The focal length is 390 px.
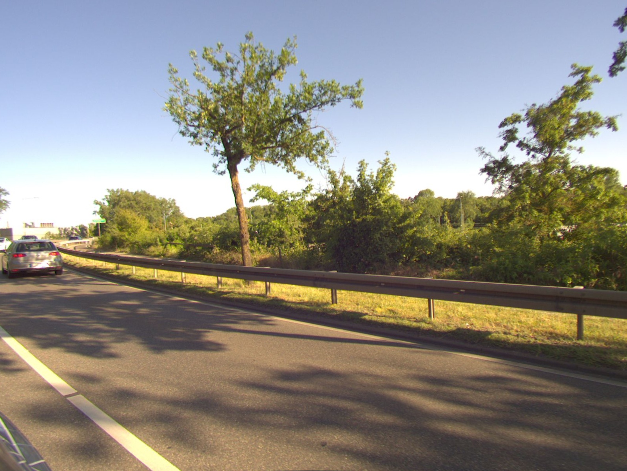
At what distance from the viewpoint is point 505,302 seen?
5036 millimetres

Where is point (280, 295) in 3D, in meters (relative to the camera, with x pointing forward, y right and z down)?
(9.19, -0.78, 1.37)

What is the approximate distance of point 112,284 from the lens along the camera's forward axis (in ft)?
43.7

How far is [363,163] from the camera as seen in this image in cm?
1167

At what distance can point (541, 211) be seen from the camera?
14.2 metres

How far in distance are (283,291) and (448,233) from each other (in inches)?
225

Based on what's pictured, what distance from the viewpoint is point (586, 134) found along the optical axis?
516 inches

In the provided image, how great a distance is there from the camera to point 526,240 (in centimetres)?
1015

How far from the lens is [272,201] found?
16.2m

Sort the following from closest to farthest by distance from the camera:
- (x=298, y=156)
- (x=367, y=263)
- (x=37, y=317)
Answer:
1. (x=37, y=317)
2. (x=367, y=263)
3. (x=298, y=156)

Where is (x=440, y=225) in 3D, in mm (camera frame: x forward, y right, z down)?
(11466, 3720, -280)

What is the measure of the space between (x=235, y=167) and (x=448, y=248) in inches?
253

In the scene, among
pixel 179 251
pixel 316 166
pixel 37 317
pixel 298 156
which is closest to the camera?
pixel 37 317

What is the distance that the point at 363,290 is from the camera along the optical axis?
21.5 ft

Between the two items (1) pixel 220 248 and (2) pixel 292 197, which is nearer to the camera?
(2) pixel 292 197

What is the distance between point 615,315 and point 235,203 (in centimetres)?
824

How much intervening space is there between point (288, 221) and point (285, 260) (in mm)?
1621

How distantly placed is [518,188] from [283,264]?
8.61 m

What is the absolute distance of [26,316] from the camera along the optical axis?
784 centimetres

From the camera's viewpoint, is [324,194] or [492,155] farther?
[324,194]

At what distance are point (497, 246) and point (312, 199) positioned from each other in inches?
359

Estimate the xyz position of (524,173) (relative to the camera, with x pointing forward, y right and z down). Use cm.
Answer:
(1540, 835, -237)
